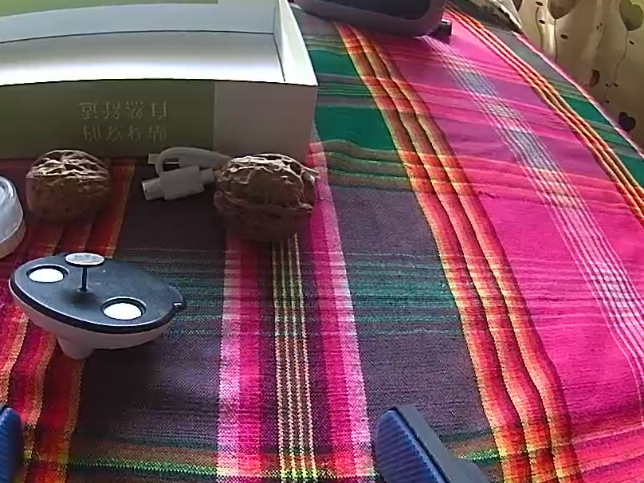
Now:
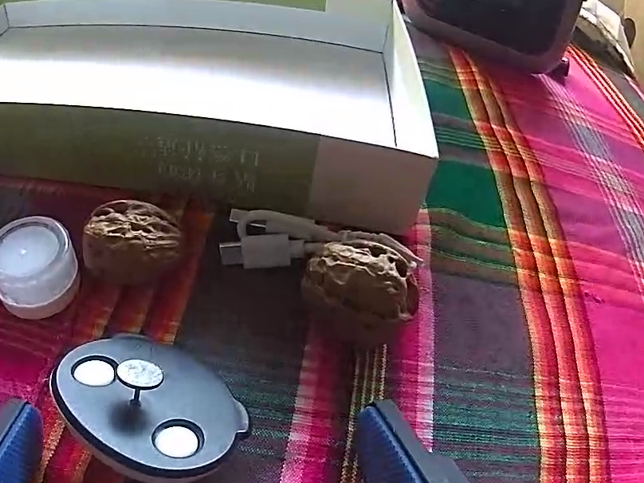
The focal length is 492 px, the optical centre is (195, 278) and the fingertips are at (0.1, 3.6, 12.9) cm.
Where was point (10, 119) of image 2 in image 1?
out of view
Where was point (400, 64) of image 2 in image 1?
[286, 34]
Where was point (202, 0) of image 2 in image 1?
[109, 7]
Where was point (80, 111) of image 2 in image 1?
[12, 89]
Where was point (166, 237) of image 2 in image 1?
[95, 173]
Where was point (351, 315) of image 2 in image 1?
[258, 208]
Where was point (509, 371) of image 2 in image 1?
[414, 252]
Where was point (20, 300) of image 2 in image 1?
out of view
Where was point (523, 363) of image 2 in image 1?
[426, 246]
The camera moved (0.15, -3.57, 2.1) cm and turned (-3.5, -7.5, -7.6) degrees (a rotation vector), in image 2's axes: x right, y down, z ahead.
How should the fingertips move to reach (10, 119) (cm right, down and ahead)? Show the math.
Match in image 1: out of view, so can't triangulate
Depth by eye ≈ 15.9 cm
Right of the camera ≈ -6.6 cm
Down from the camera ≈ -5.7 cm
Offset = (right, down, depth) - fingertips = (-6.6, -5.7, 15.9) - (0.1, 3.6, 12.9) = (-6.7, -9.3, 3.0) cm
Is that point where the fingertips would close? no
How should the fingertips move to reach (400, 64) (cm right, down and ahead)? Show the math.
Match in image 1: (286, 34)
Lens distortion: noticeable, but triangulation still works here
Without the rotation = (286, 34) rotated by (3.5, 7.5, 7.6) degrees = (395, 5)
Parallax in y = 5 - 64 = -59 px
Pixels from centre = 5 - 278 = -273 px
Depth = (focal length · move down - pixels from centre · move ahead) / parallax = (492 · (-3.57) - (-273) · 2.1) / (-59) = (-1756.44 - (-573.3)) / (-59) = -1183.14 / (-59) = 20.1 cm
Right of the camera ≈ 9.7 cm
Down from the camera ≈ -10.1 cm
Offset = (right, down, depth) - fingertips = (9.7, -10.1, 20.1) - (0.1, 3.6, 12.9) = (9.6, -13.7, 7.2) cm
Is that point where the fingertips would close? no
